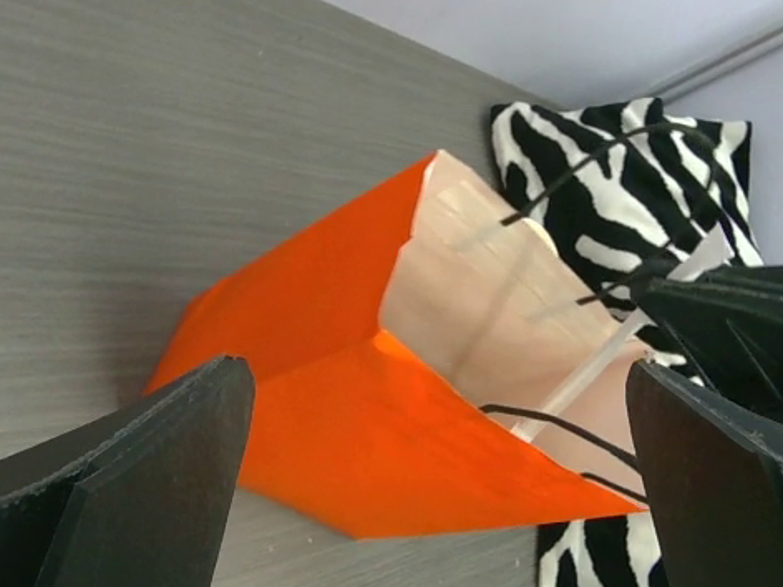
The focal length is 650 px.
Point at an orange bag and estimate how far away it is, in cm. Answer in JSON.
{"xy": [408, 312], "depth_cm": 44.7}
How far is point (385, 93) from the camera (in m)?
0.72
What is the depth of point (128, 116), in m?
0.49
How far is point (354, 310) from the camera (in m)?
0.28
